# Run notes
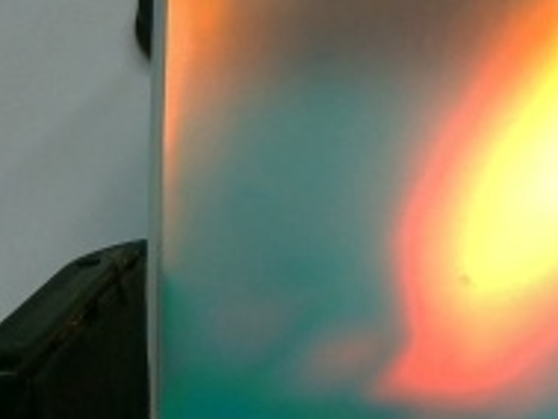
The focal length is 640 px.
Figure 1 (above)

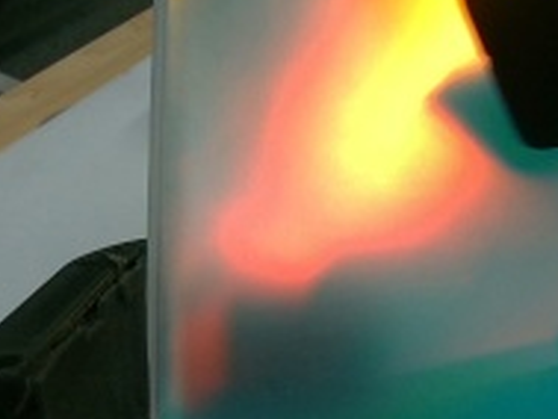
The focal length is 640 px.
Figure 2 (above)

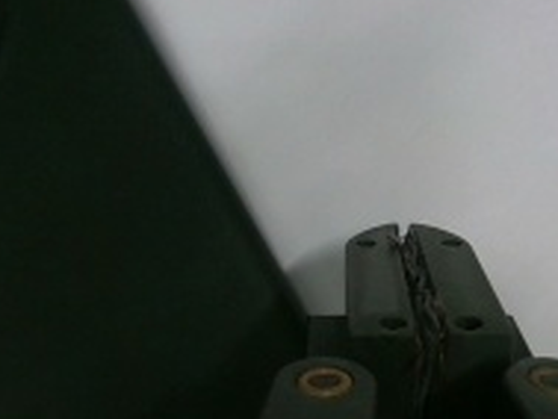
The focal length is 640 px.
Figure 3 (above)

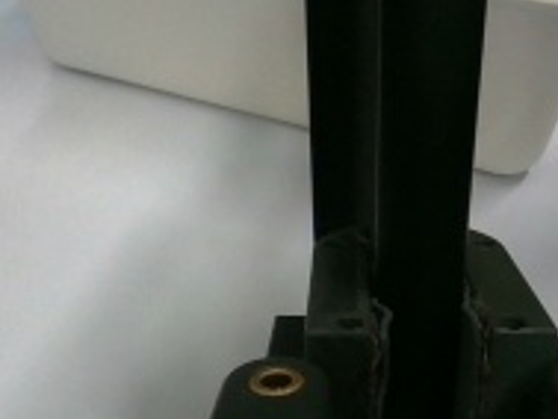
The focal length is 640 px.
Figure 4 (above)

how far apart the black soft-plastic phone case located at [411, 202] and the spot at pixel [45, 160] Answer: 27.3 centimeters.
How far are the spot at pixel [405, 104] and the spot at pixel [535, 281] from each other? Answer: 20.9 centimeters.
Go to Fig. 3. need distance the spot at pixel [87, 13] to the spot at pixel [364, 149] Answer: 5.5 centimeters.
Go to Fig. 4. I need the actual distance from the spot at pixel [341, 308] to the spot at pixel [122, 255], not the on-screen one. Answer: 21.2 centimeters.
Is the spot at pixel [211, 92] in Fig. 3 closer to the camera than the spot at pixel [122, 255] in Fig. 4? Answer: Yes.
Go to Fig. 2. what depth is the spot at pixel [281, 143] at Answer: 8.3 centimeters.
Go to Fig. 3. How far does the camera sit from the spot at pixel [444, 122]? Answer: 12.1 centimeters.
